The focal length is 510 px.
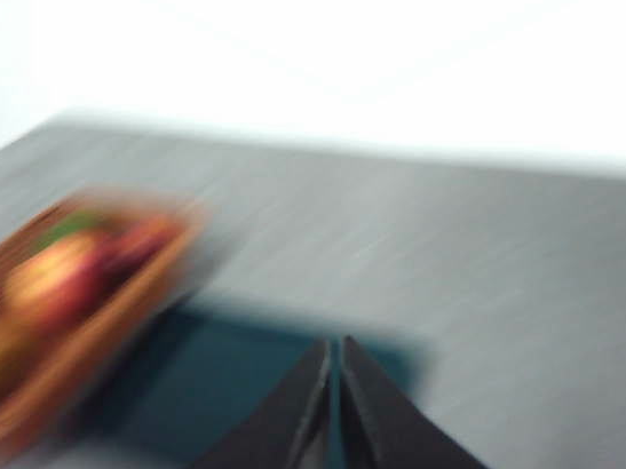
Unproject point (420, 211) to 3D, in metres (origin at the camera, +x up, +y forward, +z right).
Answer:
(0.029, 0.633, 0.133)

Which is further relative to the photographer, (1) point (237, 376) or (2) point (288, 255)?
(2) point (288, 255)

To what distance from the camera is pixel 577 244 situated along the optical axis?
554 mm

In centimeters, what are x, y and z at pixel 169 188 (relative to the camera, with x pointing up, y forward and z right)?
(6.6, 73.8, -20.2)

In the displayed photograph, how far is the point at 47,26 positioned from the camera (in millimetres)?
890

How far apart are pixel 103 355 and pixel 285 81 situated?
1.571 feet

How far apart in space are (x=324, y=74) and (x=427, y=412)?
50.5 cm

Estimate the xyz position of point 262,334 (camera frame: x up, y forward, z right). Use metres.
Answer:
(-0.096, 0.495, -0.048)

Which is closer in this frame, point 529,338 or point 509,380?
point 509,380

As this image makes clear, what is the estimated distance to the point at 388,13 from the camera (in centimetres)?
65.8

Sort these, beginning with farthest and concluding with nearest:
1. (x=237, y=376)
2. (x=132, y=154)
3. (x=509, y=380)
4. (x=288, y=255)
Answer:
1. (x=132, y=154)
2. (x=288, y=255)
3. (x=237, y=376)
4. (x=509, y=380)

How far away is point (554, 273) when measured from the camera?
1.712 ft

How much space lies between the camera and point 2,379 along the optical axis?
1.460 feet

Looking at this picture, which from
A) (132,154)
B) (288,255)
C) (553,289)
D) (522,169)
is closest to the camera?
(553,289)

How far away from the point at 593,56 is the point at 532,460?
0.467 meters

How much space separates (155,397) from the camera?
1.486 ft

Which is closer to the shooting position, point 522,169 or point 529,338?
point 529,338

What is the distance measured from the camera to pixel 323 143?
0.792 meters

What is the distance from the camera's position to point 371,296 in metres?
0.525

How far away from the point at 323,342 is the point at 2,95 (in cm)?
113.0

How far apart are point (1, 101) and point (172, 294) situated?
0.747 metres

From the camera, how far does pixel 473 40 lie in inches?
25.05

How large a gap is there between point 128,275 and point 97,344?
0.107 m
